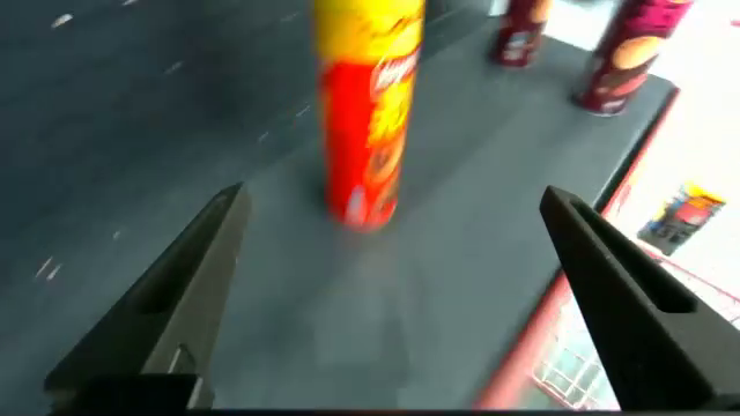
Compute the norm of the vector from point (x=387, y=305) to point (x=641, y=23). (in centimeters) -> Roughly 38.7 cm
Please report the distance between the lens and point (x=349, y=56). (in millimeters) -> Roughly 224 mm
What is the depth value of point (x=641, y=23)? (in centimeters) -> Roughly 38.1 cm
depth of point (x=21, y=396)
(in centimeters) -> Roughly 26.4 cm
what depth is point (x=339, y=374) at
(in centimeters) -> Roughly 27.0 cm
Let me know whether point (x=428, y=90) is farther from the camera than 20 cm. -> Yes
